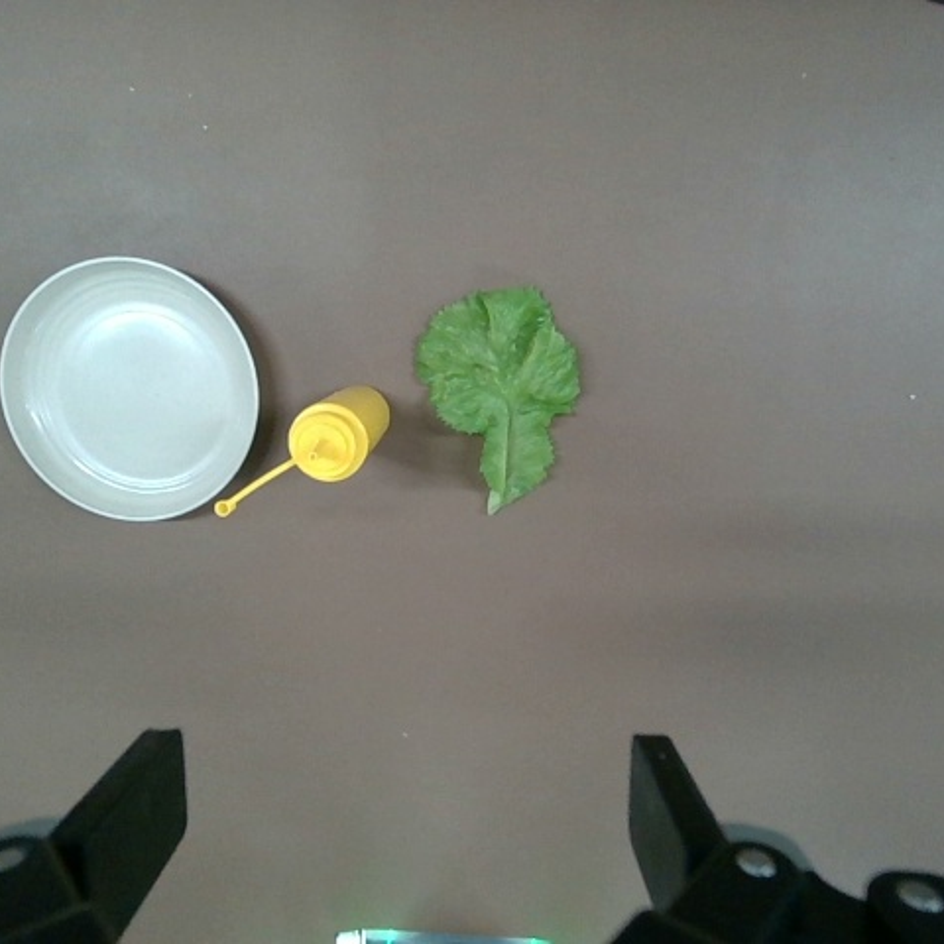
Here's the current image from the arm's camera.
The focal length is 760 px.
Query: Could a parallel gripper set to 6 cm close around the lettuce leaf? (Y/N)
Result: N
Query: Compare the yellow squeeze bottle with the lettuce leaf: which one is closer to the camera?
Result: yellow squeeze bottle
